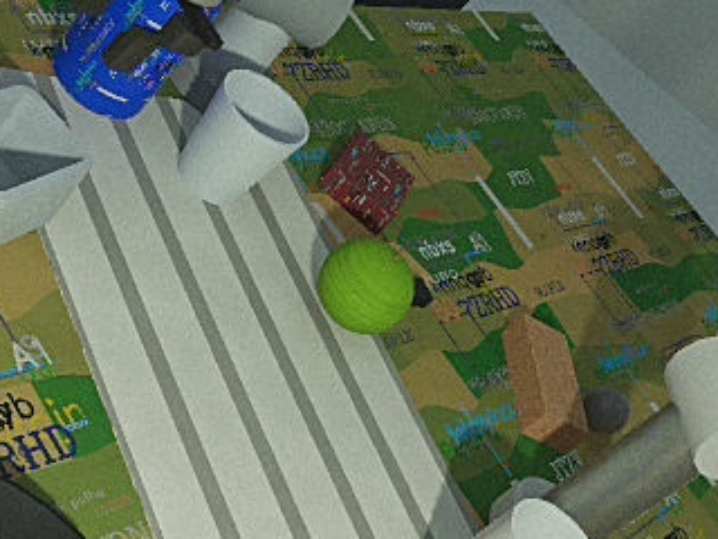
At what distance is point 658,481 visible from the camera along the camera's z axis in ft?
3.043

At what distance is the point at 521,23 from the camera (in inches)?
68.88

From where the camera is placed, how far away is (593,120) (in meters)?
1.688

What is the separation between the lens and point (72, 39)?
3.222ft

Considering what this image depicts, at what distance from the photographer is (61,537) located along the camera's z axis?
68.5 centimetres

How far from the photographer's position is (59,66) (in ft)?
3.256

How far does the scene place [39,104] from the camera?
86.7 cm
